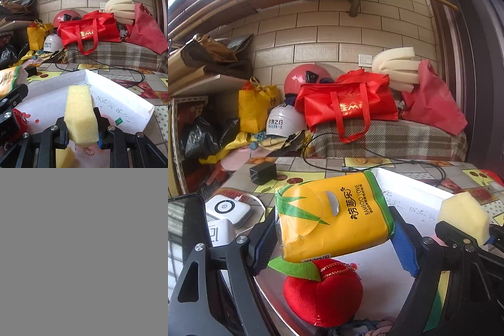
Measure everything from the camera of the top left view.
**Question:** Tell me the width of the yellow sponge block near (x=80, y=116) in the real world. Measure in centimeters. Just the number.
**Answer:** 2.8

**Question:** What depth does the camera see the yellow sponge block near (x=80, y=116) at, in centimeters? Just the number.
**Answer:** 8.1

